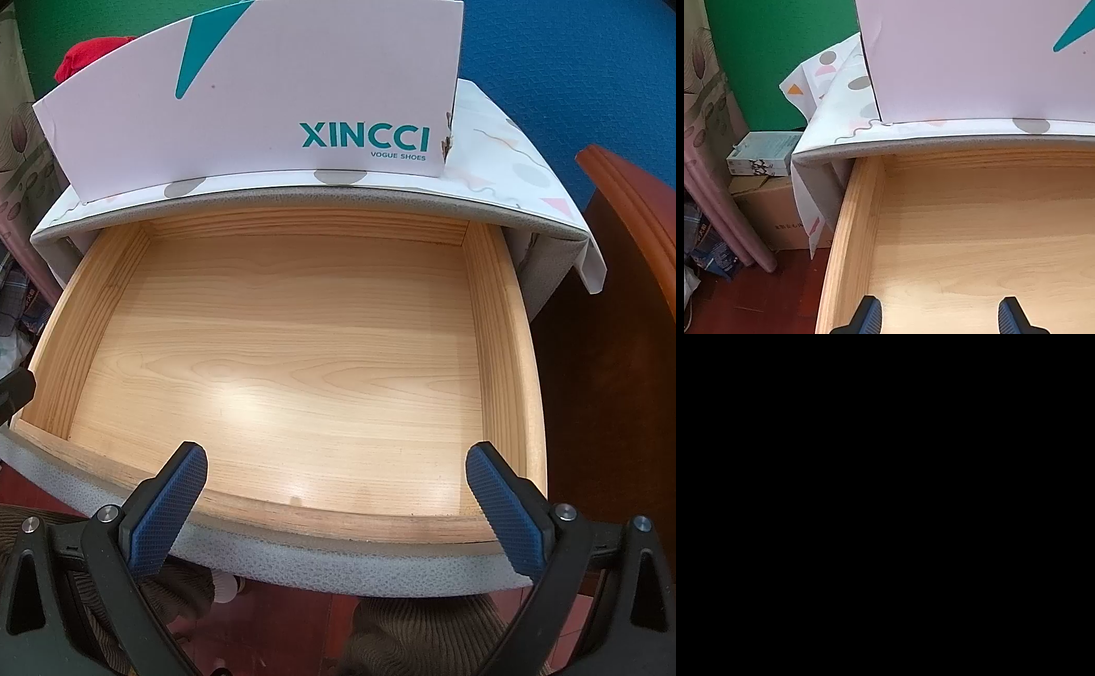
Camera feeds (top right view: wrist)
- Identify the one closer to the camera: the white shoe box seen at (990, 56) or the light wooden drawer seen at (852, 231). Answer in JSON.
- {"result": "white shoe box"}
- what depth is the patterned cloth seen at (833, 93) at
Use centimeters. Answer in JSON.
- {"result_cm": 31.6}
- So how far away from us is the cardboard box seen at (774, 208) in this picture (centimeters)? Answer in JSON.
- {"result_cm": 62.5}
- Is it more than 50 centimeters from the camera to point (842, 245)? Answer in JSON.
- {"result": false}
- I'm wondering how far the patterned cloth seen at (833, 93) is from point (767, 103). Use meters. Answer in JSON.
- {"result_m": 0.445}
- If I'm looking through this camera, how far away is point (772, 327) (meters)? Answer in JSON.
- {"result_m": 0.581}
